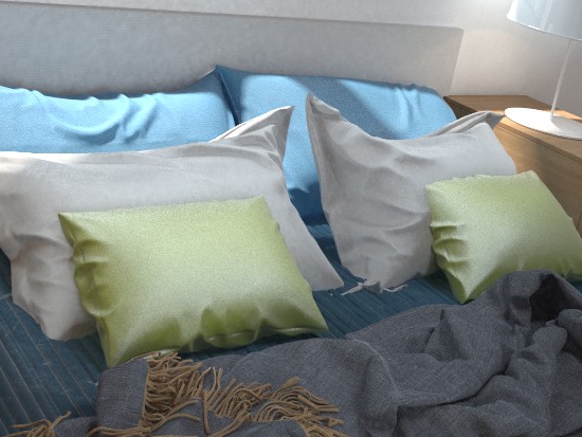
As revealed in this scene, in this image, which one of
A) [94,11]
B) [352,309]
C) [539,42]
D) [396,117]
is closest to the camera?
[352,309]

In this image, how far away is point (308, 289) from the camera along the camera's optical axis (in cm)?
191

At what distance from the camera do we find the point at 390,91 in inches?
110

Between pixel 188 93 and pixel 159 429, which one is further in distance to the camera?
pixel 188 93

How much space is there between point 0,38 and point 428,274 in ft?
3.79

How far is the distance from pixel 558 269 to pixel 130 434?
128cm

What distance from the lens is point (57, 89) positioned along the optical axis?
7.49 feet

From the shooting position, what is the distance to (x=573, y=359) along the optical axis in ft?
5.90

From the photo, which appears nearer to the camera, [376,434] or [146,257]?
[376,434]

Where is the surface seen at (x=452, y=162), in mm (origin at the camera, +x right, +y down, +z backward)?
(404, -144, -2407)

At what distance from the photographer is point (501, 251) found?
88.6 inches

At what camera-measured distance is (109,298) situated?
66.4 inches

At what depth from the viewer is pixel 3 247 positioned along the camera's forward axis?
1843mm

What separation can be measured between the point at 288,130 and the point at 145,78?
0.40 m

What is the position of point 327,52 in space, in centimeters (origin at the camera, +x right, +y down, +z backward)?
(11, -49, -276)

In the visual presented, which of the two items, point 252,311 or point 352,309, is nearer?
point 252,311

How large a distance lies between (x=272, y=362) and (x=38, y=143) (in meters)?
0.72

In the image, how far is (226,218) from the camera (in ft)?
6.13

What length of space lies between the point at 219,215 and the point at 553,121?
158cm

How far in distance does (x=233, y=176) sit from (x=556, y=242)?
822 millimetres

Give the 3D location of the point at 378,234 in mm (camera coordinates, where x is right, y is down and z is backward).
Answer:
(200, 31, -2247)

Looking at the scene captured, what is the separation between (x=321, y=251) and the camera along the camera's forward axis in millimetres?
2150

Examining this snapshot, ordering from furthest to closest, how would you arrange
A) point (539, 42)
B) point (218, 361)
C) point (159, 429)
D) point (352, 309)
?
point (539, 42) → point (352, 309) → point (218, 361) → point (159, 429)
